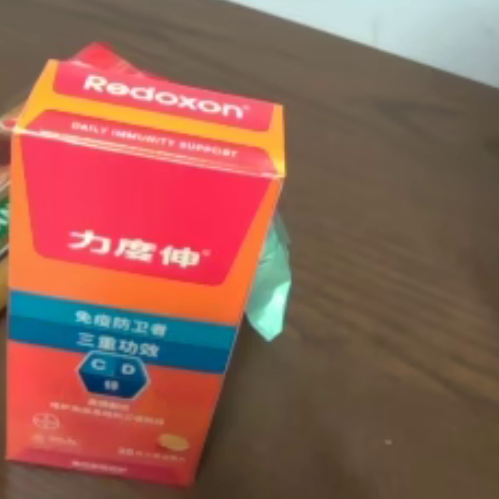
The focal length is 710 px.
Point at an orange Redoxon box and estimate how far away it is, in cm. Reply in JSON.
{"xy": [147, 169], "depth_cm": 17.7}
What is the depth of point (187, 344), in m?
0.215
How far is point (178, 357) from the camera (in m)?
0.219
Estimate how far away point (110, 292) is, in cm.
20.2
